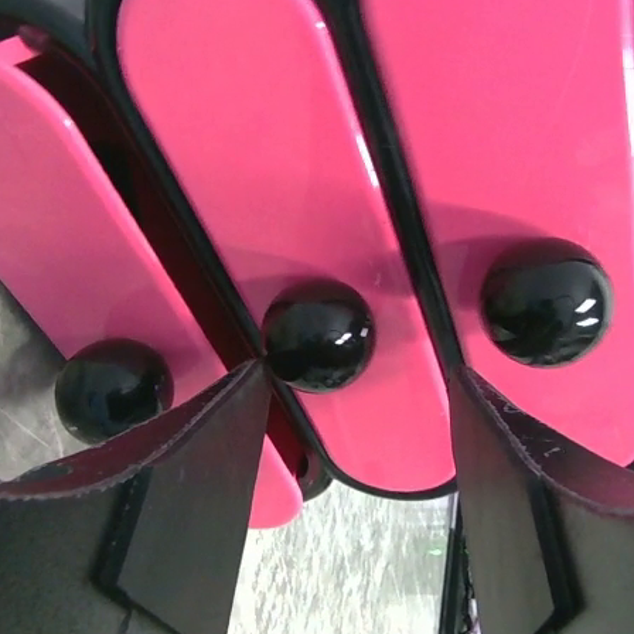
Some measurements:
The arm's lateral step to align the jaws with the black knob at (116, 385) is sixty-three millimetres left.
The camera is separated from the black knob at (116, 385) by one hundred forty-five millimetres.
